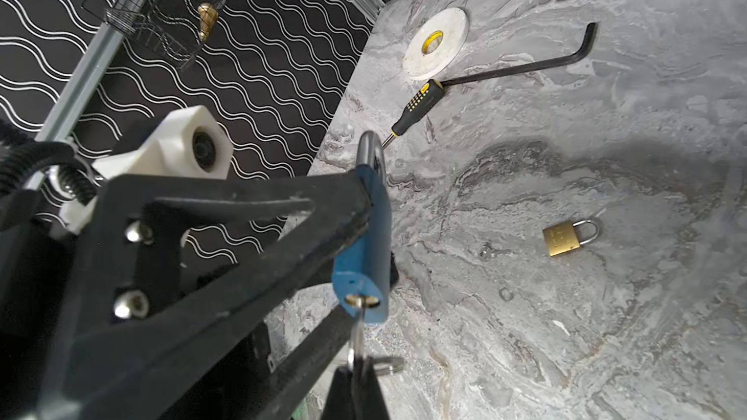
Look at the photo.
> How far left/right, up/down and in/out from the fingertips is the blue metal padlock at [362, 266] (cm)?
0.4 cm to the right, then 2.7 cm up, then 1.4 cm forward.
> Left of the end effector or right of it, where's the small brass padlock at [563, 241]?
Right.
> Relative to the gripper, how far over to the left or right is the black-and-yellow screwdriver at [430, 93] (cm)?
11.3 cm to the right.
